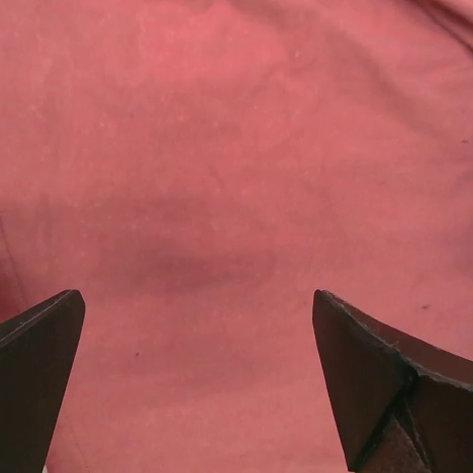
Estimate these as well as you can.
Would the gripper still be short of the dusty-red cloth t-shirt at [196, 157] after advancing 7 centimeters in the direction it points? (Y/N) Y
